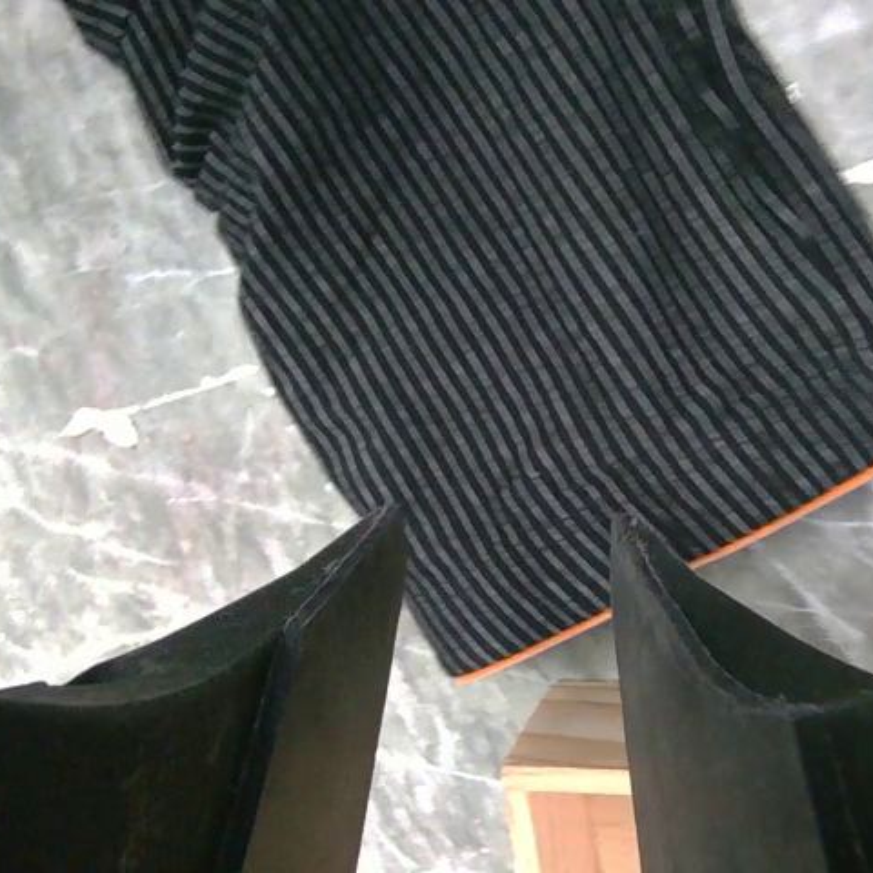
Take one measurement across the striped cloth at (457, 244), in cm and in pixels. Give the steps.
True span ~ 15.7 cm
Edges: (261, 353), (770, 71)
Span in the image = sqrt((770 - 261)**2 + (353 - 71)**2) = 582 px
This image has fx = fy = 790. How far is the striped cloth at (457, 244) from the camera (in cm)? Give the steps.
Distance = focal length * true span / span in the image = 790 * 15.7 / 582 = 21.3 cm
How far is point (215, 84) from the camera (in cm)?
21.7
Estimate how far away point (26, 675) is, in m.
0.309
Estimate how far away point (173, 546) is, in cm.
27.9
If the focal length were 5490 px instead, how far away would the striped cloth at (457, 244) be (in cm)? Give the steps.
Distance = focal length * true span / span in the image = 5490 * 15.7 / 582 = 148.1 cm
